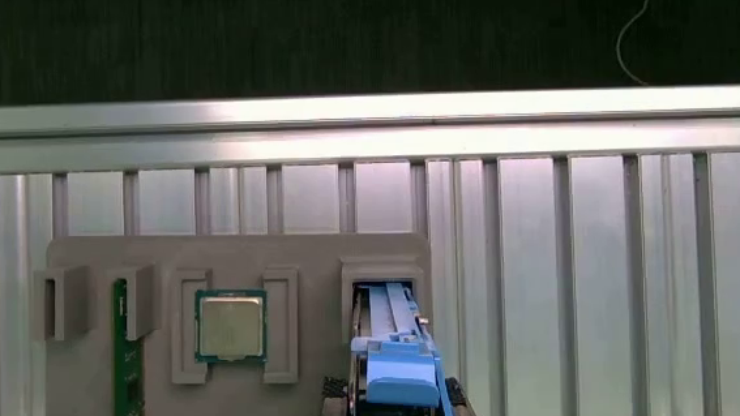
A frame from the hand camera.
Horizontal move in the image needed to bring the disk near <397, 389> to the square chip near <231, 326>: left.
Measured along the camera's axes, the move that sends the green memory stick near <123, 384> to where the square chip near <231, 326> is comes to 5.2cm to the right, 2.7cm up and 0.8cm forward.
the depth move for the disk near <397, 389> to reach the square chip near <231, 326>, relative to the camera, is farther
